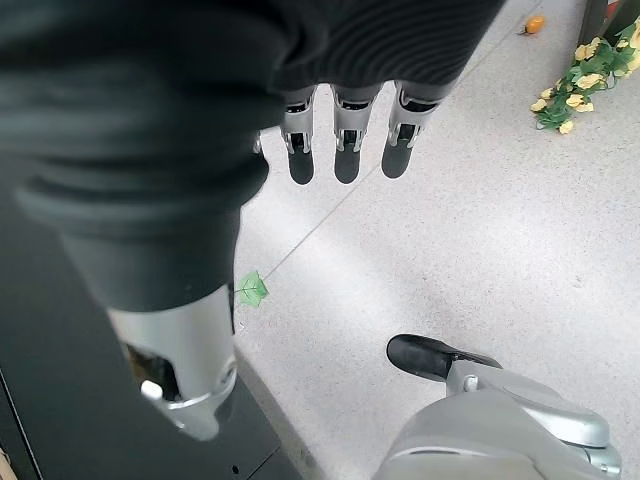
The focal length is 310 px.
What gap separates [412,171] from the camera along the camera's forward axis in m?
0.631

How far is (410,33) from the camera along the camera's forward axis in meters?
0.070

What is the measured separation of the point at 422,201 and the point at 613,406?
0.433 meters

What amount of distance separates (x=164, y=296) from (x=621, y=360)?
2.219 feet

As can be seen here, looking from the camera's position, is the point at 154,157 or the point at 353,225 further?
the point at 353,225

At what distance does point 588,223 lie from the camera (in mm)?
524

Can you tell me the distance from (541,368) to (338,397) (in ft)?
1.104

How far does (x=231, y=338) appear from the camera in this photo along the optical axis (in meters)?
0.082

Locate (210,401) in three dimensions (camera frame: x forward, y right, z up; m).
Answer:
(0.082, -0.024, -0.038)

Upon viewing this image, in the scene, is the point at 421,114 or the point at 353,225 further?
the point at 353,225

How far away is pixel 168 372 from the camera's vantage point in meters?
0.072

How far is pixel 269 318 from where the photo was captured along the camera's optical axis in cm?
65.3

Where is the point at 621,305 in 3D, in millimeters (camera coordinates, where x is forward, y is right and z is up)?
(489, 495, -79)

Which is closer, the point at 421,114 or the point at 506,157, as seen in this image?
the point at 421,114

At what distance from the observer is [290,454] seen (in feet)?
1.929

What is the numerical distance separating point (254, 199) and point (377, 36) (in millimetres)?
673

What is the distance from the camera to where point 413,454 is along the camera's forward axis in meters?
0.177

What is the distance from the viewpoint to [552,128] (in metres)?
0.569

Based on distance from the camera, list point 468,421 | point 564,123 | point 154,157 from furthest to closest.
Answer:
point 564,123
point 468,421
point 154,157

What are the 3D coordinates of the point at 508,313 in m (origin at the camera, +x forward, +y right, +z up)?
(0.535, 0.344, -0.099)

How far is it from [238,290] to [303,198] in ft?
0.797

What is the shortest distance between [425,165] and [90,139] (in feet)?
2.169

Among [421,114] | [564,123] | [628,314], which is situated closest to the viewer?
[421,114]
